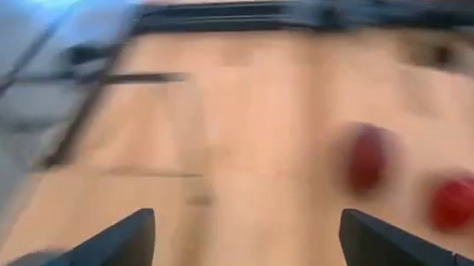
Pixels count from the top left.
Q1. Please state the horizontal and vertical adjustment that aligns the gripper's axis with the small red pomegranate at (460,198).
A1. Right 21.7 cm, down 8.8 cm.

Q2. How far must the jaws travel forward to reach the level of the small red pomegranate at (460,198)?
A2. 20.4 cm.

